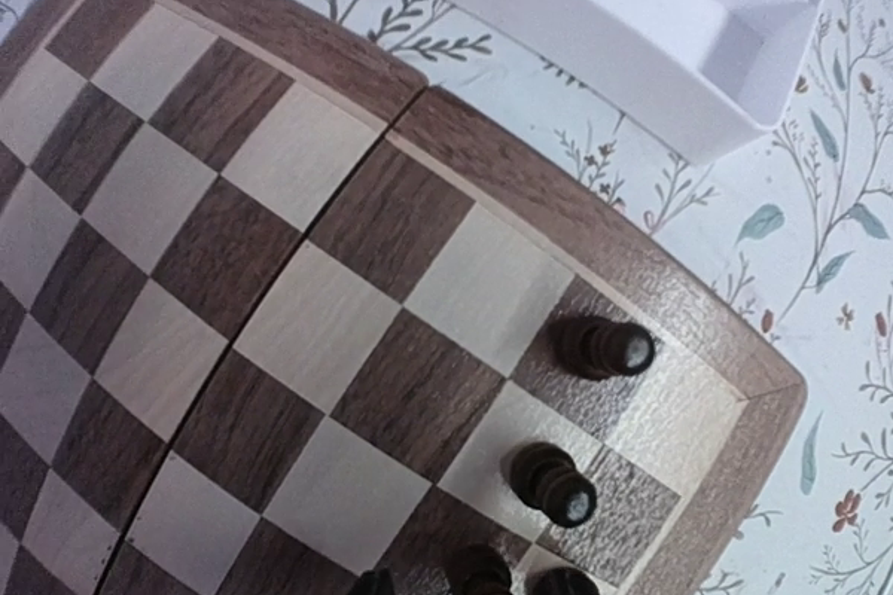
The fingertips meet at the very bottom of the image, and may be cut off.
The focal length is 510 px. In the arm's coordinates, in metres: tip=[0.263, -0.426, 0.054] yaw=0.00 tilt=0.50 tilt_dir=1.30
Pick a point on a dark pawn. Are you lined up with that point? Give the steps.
Dark pawn: pixel (478, 573)
Going straight down, the gripper lands at: (469, 579)
Offset right in the picture ≈ 0.003 m
Offset up in the picture ≈ -0.002 m
Picture right, in the arm's axes = (cos(yaw), sin(yaw)) = (cos(0.00), sin(0.00)) = (1.000, 0.000)
Picture up, in the arm's axes = (-sin(yaw), cos(yaw)) = (0.000, 1.000)
Move = offset right * picture right + offset up * picture up = 0.003 * (1.000, 0.000) + (-0.002) * (0.000, 1.000) = (0.003, -0.002) m
Goal = tip + move = (0.263, -0.426) + (0.003, -0.002) = (0.266, -0.428) m
Length of the move = sqrt(0.003^2 + (-0.002)^2) = 0.004 m
Lined up (within 0.02 m)? 0.004 < 0.02, so yes
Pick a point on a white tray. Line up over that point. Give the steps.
White tray: pixel (738, 34)
Going straight down, the gripper lands at: (469, 579)
Offset right in the picture ≈ 0.113 m
Offset up in the picture ≈ 0.173 m
Picture right, in the arm's axes = (cos(yaw), sin(yaw)) = (cos(0.00), sin(0.00)) = (1.000, 0.000)
Picture up, in the arm's axes = (-sin(yaw), cos(yaw)) = (0.000, 1.000)
Move = offset right * picture right + offset up * picture up = 0.113 * (1.000, 0.000) + 0.173 * (0.000, 1.000) = (0.113, 0.173) m
Goal = tip + move = (0.263, -0.426) + (0.113, 0.173) = (0.376, -0.253) m
Length of the move = sqrt(0.113^2 + 0.173^2) = 0.207 m
Lined up before moving (within 0.02 m)? 0.207 >= 0.02, so no
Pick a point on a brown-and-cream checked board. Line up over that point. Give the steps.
Brown-and-cream checked board: pixel (289, 272)
Going straight down, the gripper lands at: (469, 579)
Offset right in the picture ≈ -0.040 m
Offset up in the picture ≈ 0.067 m
Picture right, in the arm's axes = (cos(yaw), sin(yaw)) = (cos(0.00), sin(0.00)) = (1.000, 0.000)
Picture up, in the arm's axes = (-sin(yaw), cos(yaw)) = (0.000, 1.000)
Move = offset right * picture right + offset up * picture up = -0.040 * (1.000, 0.000) + 0.067 * (0.000, 1.000) = (-0.040, 0.067) m
Goal = tip + move = (0.263, -0.426) + (-0.040, 0.067) = (0.223, -0.359) m
Length of the move = sqrt((-0.040)^2 + 0.067^2) = 0.078 m
Lined up before moving (within 0.02 m)? 0.078 >= 0.02, so no
